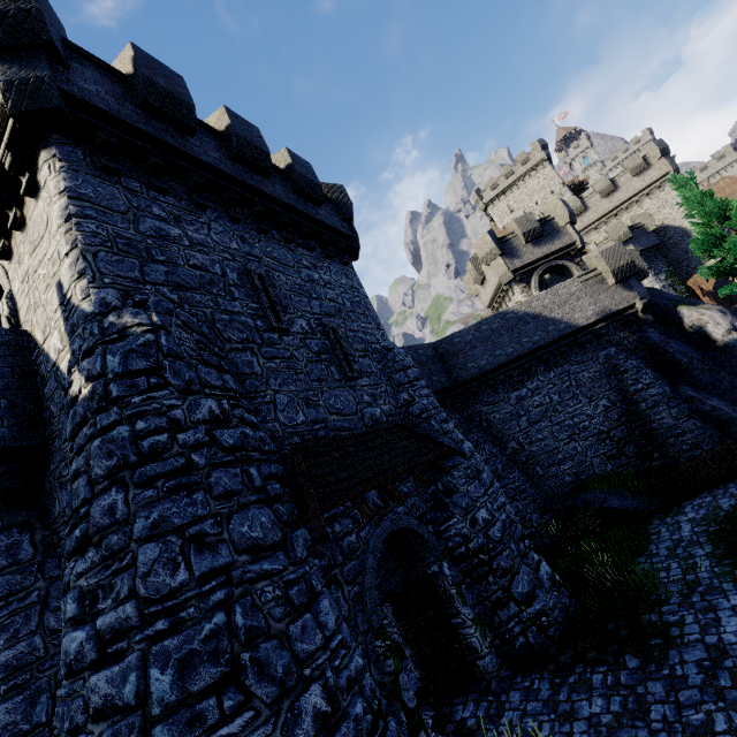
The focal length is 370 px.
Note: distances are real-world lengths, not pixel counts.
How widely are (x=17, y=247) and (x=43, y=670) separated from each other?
26.7 feet

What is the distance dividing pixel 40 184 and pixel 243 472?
23.0 ft

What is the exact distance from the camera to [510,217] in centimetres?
5534

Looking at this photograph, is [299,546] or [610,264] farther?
[610,264]

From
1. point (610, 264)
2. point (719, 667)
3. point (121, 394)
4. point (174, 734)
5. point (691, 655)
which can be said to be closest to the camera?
point (174, 734)

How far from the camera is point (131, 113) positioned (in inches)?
331

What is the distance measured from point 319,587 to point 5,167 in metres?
10.1

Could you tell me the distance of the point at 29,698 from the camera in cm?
562

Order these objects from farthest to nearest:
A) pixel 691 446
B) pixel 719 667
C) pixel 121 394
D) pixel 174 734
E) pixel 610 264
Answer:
pixel 610 264, pixel 691 446, pixel 719 667, pixel 121 394, pixel 174 734

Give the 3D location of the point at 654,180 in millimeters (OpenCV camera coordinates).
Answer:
(27883, -18346, 35906)

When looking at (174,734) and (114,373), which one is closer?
(174,734)

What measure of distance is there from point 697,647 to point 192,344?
35.9 ft

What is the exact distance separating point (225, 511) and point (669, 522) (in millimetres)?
15012

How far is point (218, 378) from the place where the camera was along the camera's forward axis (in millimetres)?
6520

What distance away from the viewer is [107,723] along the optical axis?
3898 mm

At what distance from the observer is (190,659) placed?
4035mm

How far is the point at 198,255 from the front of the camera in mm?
8438

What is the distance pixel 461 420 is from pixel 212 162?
14686mm

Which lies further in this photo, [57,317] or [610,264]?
[610,264]

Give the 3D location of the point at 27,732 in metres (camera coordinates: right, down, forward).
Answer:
(-5.05, 5.39, 5.45)

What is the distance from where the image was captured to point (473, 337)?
19250mm

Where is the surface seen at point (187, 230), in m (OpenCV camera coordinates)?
(-4.21, -3.19, 8.55)

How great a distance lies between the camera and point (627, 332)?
18.8 meters
